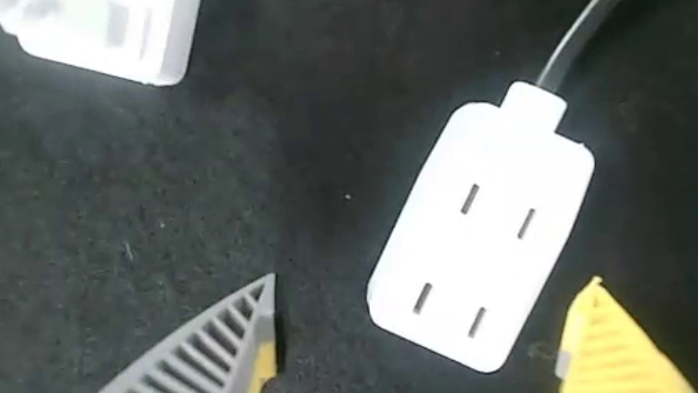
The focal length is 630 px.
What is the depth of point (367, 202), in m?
0.143
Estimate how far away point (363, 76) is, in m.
0.140
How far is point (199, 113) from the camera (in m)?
0.143
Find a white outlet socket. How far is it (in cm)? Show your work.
Position in the image: (482, 236)
Endpoints: (426, 348), (547, 91)
Apparent size = √((547 - 426)² + (348 - 91)²) = 284 px
Physical size ≈ 5.7 cm
Depth = focal length × physical size / apparent size = 630 × 5.7 / 284 = 12.6 cm
